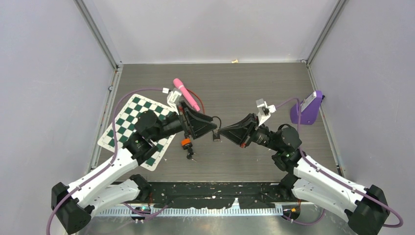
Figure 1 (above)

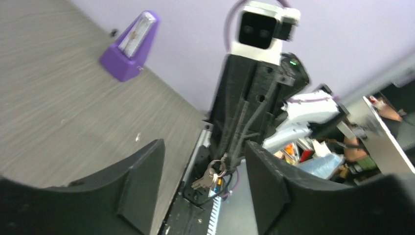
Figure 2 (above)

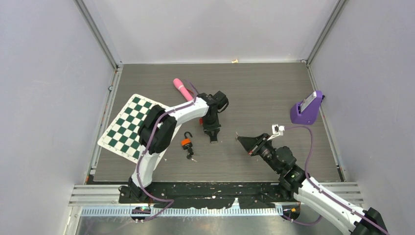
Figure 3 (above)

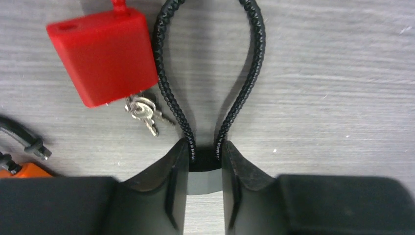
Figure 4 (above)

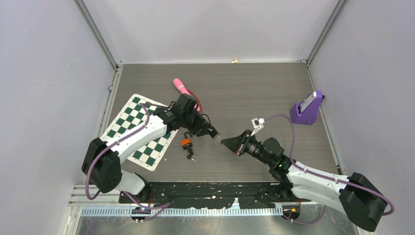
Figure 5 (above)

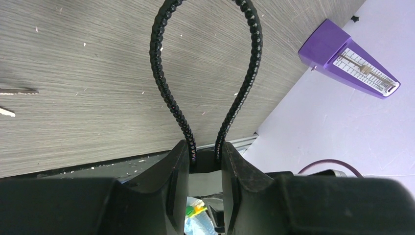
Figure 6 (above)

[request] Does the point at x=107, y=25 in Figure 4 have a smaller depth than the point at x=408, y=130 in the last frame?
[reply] yes
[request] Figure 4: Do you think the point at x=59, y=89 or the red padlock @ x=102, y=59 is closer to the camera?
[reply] the red padlock @ x=102, y=59
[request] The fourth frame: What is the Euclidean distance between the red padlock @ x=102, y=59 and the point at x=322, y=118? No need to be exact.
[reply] 5 inches
